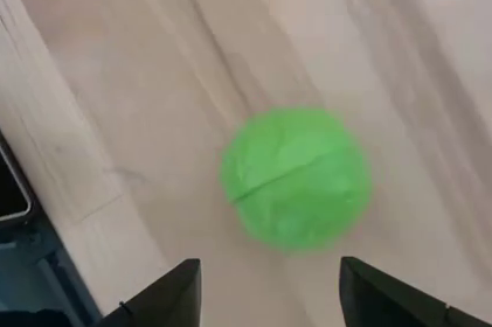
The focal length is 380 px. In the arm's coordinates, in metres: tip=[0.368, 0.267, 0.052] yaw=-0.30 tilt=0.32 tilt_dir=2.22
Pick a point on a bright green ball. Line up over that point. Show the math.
Bright green ball: at (295, 169)
Spot straight below the gripper: (278, 255)
Gap right in the image ≈ 0.006 m
Gap up in the image ≈ 0.029 m
Image right, in the arm's axes = (cos(yaw), sin(yaw)) = (cos(-0.30), sin(-0.30)) = (0.955, -0.296)
Image up, in the arm's axes = (-sin(yaw), cos(yaw)) = (0.296, 0.955)
Move = gap right × image right + gap up × image up = 0.006 × (0.955, -0.296) + 0.029 × (0.296, 0.955) = (0.014, 0.026) m
New position = tip + move = (0.368, 0.267) + (0.014, 0.026) = (0.382, 0.293) m
Distance to move = √(0.014² + 0.026²) = 0.030 m
Lined up to begin with (within 0.02 m)? 0.030 ≥ 0.02, so no
